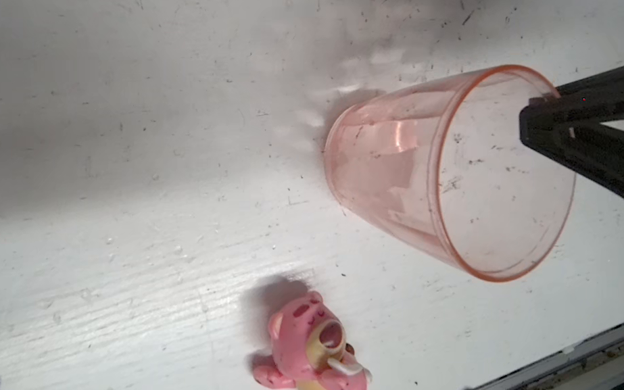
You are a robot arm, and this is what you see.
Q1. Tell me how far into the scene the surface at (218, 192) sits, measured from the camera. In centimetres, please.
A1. 20 cm

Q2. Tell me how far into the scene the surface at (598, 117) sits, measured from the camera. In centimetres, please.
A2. 18 cm

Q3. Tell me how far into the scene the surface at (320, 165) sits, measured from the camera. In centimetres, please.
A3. 23 cm

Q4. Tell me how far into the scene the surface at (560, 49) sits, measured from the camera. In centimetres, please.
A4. 32 cm

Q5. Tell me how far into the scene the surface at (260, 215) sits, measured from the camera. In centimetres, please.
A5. 22 cm

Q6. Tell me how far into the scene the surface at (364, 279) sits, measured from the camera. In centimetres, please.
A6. 25 cm

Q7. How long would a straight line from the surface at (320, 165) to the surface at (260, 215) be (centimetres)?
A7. 4 cm

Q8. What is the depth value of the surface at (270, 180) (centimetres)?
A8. 22 cm

